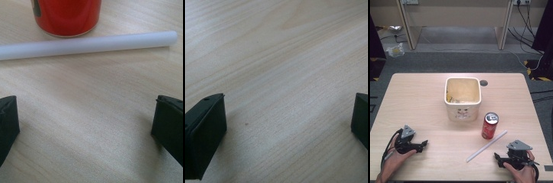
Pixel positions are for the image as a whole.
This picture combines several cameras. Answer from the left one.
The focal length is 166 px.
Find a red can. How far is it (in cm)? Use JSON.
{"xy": [67, 17], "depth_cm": 12.3}
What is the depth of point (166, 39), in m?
0.124
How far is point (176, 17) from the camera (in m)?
0.152
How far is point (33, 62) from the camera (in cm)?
12.7
